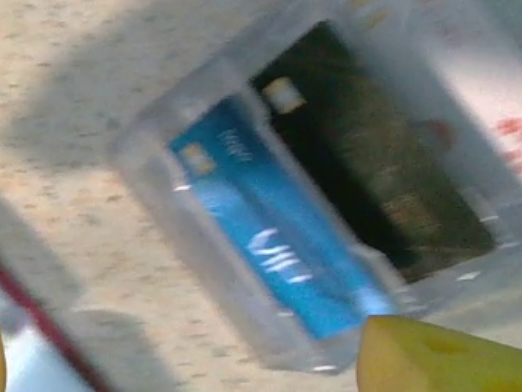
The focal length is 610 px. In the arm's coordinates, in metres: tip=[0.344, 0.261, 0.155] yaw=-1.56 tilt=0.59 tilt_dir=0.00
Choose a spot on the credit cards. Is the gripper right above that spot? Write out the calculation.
Credit cards: at (340, 195)
Spot straight below the gripper: (175, 262)
Offset right in the picture ≈ 0.054 m
Offset up in the picture ≈ 0.024 m
Picture right, in the arm's axes = (cos(yaw), sin(yaw)) = (cos(-1.56), sin(-1.56)) = (0.011, -1.000)
Picture up, in the arm's axes = (-sin(yaw), cos(yaw)) = (1.000, 0.011)
Move = offset right · picture right + offset up · picture up = 0.054 · (0.011, -1.000) + 0.024 · (1.000, 0.011) = (0.025, -0.054) m
Target = tip + move = (0.344, 0.261) + (0.025, -0.054) = (0.369, 0.207) m
Distance to move = √(0.025² + (-0.054)²) = 0.060 m
Lined up (within 0.02 m)? 0.060 ≥ 0.02, so no
